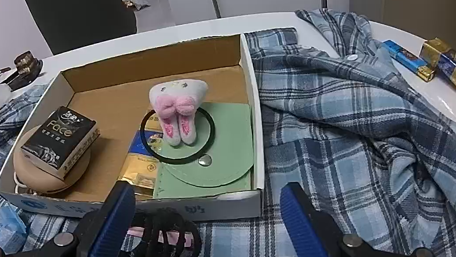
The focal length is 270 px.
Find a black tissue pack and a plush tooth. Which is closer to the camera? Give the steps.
Black tissue pack: pixel (61, 141), depth ≈ 21.6 cm
Plush tooth: pixel (180, 108), depth ≈ 19.4 cm
Compare the depths: 19.4 < 21.6
Closer to the camera: plush tooth
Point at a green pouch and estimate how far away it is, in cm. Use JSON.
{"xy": [219, 156], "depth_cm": 20.1}
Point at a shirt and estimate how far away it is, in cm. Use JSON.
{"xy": [360, 139], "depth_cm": 19.0}
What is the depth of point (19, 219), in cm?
19.0
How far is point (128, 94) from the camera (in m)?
0.310
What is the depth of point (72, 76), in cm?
32.2
